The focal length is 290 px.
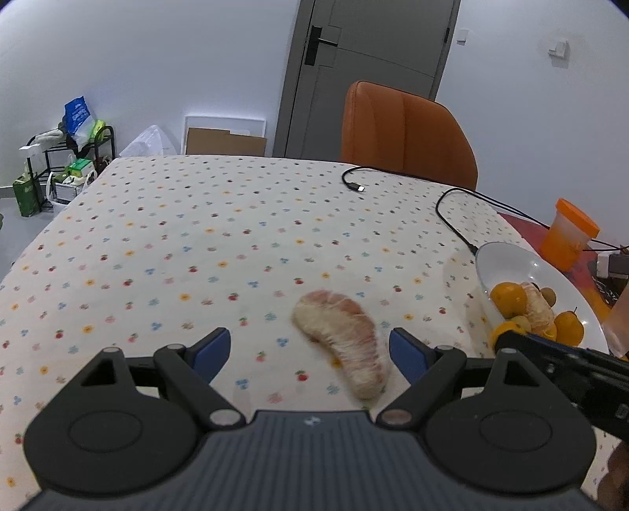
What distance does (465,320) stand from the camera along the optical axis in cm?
23.8

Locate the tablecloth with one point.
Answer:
(196,235)

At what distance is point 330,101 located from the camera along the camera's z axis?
4.669 ft

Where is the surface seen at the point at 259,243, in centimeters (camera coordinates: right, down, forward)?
(-4.9, -1.9, 27.3)

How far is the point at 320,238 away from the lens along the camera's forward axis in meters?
0.297

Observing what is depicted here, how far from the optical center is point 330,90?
1.385 metres

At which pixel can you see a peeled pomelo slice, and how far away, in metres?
[346, 346], 0.182 metres

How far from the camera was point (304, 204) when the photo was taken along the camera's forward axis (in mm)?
348

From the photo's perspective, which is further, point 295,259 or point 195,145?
point 195,145

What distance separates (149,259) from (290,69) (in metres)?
1.460

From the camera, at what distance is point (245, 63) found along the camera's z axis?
1240 mm

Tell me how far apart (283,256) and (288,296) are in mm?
50

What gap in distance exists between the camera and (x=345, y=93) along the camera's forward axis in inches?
55.14

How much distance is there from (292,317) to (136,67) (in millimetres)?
1705

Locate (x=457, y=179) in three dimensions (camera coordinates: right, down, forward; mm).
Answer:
(393, -228, 700)

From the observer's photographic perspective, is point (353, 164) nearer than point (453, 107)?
Yes

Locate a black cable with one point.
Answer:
(458, 234)

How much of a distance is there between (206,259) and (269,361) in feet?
0.363

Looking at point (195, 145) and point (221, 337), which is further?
point (195, 145)

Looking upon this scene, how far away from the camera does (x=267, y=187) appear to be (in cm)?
36.9
